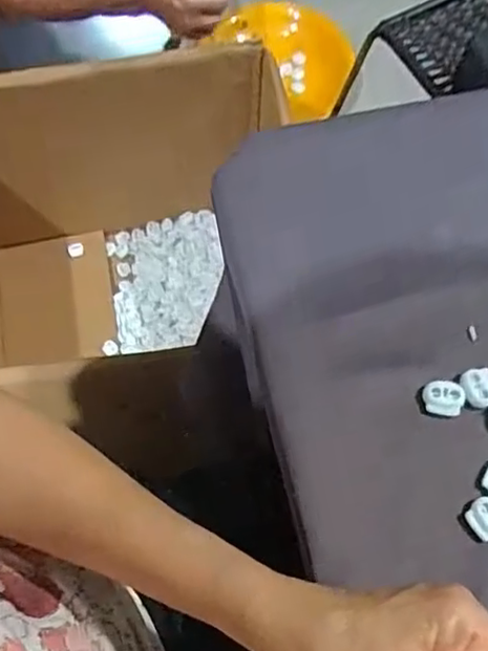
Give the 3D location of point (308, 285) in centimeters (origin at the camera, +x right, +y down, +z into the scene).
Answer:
(3.6, -1.9, 38.7)

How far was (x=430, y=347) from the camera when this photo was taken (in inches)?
14.79

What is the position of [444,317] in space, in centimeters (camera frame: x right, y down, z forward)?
(11.3, -0.1, 38.3)

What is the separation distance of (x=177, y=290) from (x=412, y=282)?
0.615 metres

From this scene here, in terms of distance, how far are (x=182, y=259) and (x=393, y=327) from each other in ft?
2.113

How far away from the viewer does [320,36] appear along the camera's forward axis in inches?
48.80

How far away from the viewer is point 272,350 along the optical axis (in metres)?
0.376

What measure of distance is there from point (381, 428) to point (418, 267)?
0.097 m

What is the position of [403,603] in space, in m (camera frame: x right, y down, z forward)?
(0.066, 0.114, 0.249)

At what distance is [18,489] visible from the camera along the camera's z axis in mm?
289

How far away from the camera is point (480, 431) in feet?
1.157

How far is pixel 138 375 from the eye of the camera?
615mm

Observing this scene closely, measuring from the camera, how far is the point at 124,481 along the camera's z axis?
0.995ft

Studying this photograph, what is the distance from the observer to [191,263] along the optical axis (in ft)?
3.230

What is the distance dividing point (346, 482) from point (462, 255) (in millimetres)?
148

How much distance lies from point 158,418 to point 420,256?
12.33 inches

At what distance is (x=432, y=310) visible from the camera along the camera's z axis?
386mm
